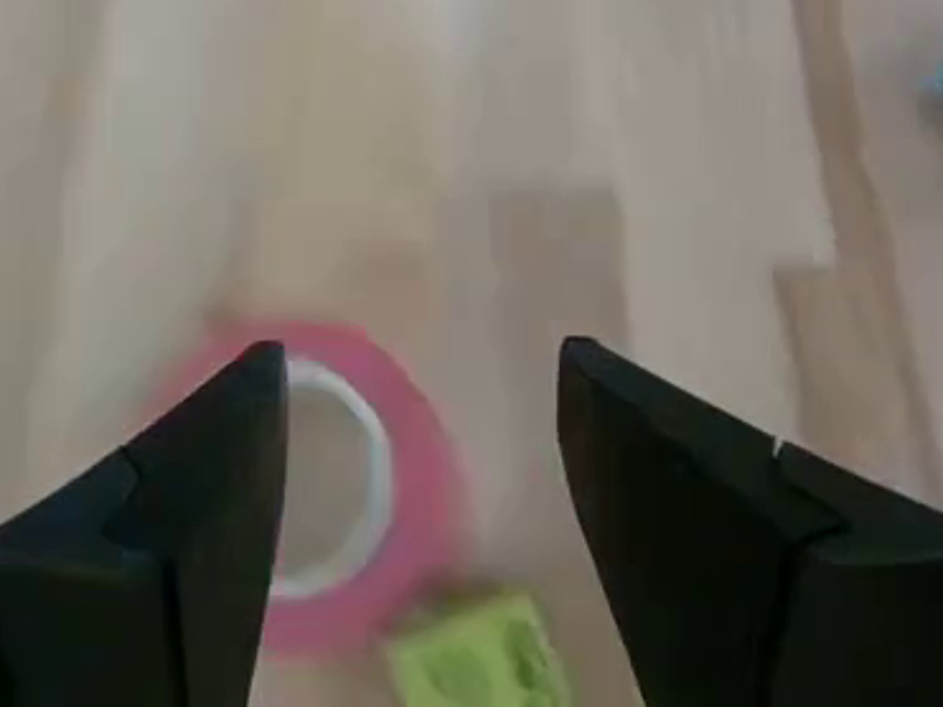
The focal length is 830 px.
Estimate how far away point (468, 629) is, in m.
0.154
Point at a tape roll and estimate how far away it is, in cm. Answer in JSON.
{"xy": [316, 476], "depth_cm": 17.1}
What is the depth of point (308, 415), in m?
0.176
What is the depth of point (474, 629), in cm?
15.3
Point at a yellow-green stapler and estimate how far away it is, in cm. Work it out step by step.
Location: (468, 652)
Edge pixels: (390, 647), (552, 647)
Apparent size = 552 - 390 = 162 px
Physical size ≈ 3.0 cm
Distance from the camera = focal length · physical size / apparent size = 830 · 3.0 / 162 = 15.4 cm
